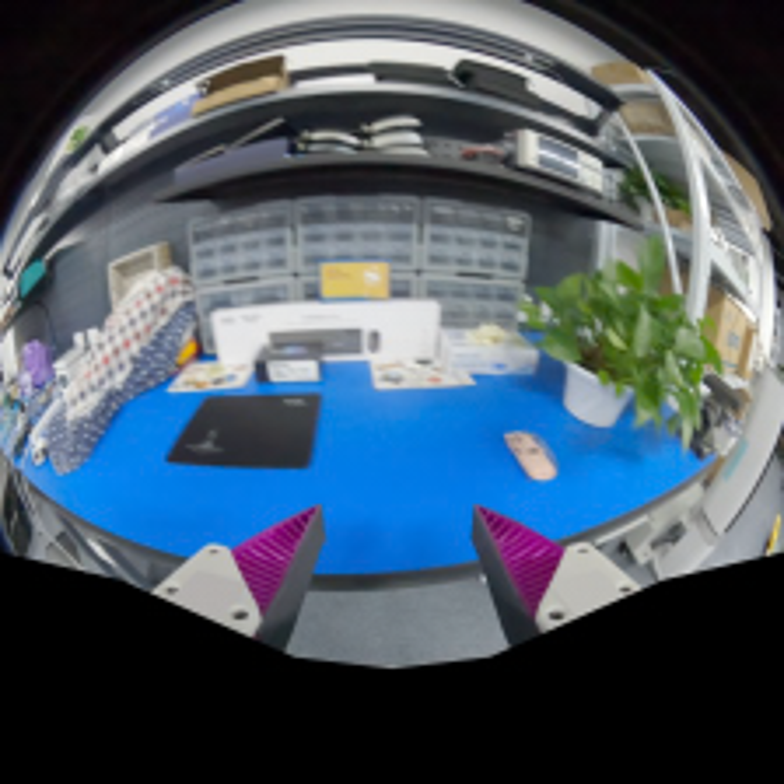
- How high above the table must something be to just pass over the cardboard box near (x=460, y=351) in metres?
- 0.072 m
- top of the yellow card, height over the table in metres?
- 0.224 m
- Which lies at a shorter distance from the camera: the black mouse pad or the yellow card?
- The black mouse pad
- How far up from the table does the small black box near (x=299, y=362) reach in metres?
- 0.056 m
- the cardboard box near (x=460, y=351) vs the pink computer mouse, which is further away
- The cardboard box
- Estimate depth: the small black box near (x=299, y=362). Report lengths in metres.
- 0.606 m
